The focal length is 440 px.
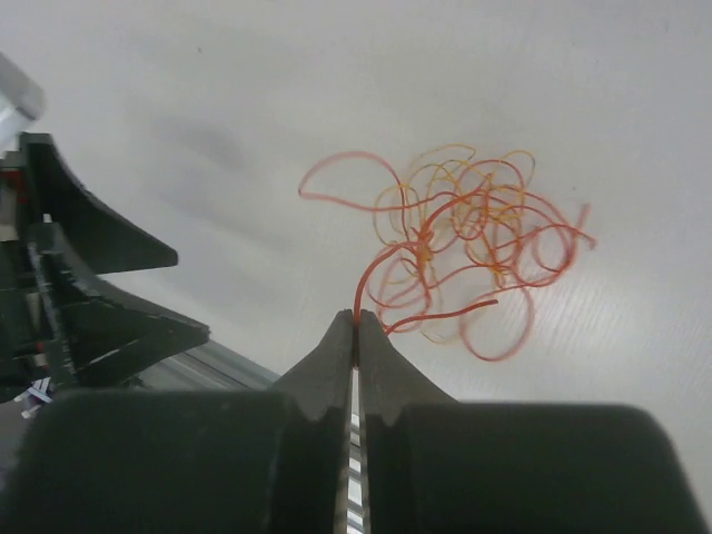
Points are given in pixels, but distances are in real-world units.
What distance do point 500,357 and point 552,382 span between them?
0.05 m

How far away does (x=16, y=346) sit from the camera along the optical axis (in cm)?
22.6

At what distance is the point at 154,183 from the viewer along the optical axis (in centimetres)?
45.9

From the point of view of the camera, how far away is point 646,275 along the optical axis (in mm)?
357

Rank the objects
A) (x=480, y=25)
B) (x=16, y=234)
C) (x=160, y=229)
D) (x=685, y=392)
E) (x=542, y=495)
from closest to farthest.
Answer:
(x=542, y=495)
(x=16, y=234)
(x=685, y=392)
(x=480, y=25)
(x=160, y=229)

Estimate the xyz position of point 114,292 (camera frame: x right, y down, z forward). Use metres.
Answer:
(-0.132, 0.014, 0.231)

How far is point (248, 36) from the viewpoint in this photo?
43.2 cm

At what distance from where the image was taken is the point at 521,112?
379 millimetres

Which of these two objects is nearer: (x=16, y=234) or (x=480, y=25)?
(x=16, y=234)

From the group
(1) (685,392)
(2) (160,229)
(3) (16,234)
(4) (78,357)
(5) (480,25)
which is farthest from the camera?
(2) (160,229)

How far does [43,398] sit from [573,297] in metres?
0.58

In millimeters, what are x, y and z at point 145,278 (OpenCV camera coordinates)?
(-233, 14, 464)

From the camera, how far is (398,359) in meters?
0.10

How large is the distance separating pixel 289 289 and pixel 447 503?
1.322 feet

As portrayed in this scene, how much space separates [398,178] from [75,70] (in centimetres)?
38.3

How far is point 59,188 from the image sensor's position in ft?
0.92

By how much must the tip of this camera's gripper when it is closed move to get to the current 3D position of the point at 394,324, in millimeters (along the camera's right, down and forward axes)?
(30, 36, 254)

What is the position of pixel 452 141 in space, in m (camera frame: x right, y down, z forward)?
(0.079, -0.109, 0.391)

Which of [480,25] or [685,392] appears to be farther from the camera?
[480,25]

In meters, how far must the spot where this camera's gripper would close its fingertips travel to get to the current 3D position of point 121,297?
0.15

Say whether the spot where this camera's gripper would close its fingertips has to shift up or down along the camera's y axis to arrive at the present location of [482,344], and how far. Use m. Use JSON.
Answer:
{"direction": "down", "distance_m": 0.052}

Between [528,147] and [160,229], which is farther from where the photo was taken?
[160,229]

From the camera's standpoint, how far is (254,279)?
1.426 ft

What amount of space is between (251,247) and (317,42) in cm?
20.5

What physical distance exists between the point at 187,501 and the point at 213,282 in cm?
43.8

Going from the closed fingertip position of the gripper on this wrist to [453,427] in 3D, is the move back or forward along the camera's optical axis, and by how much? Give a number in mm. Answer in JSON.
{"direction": "back", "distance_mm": 115}

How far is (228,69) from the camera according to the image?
1.435 feet
